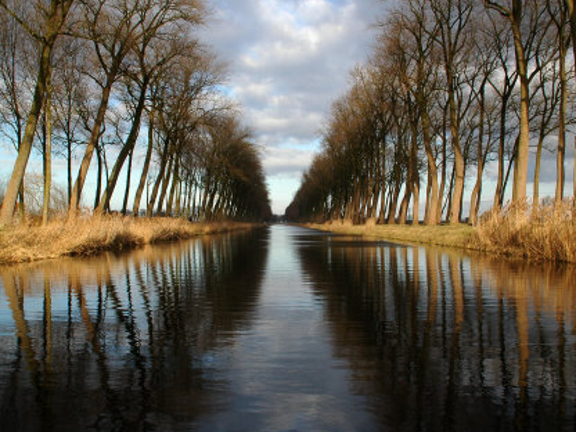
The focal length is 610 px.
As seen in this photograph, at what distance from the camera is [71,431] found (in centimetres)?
333

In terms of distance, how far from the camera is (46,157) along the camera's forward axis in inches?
1106

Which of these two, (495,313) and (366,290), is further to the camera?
(366,290)

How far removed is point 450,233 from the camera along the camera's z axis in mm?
27159

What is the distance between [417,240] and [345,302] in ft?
78.0

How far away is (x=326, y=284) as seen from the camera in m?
11.4

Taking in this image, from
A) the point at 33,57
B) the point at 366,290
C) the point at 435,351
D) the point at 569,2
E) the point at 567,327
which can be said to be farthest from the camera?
the point at 33,57

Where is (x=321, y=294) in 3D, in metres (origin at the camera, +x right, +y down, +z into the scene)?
(0.55, 1.27, 9.90)

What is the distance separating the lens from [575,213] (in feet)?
51.7

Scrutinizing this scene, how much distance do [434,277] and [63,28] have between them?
19.4 meters

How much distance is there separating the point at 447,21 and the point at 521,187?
13.7 meters

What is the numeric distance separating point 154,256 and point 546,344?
1639 centimetres

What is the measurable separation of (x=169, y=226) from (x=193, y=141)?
1649 cm

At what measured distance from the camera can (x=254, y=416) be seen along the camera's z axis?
364 cm

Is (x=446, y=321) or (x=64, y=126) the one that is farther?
(x=64, y=126)

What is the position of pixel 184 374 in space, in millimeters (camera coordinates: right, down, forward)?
(-786, 1207, 4620)

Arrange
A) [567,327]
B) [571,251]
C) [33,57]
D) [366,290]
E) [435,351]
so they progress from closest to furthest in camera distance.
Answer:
[435,351]
[567,327]
[366,290]
[571,251]
[33,57]

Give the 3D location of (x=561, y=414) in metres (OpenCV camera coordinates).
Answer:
(1.61, 1.18, 3.65)

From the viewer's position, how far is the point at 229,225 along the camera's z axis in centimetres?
7275

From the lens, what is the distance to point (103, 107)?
2832cm

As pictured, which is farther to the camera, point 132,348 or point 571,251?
point 571,251

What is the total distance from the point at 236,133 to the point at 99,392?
62414 mm

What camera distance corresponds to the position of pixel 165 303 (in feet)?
28.4
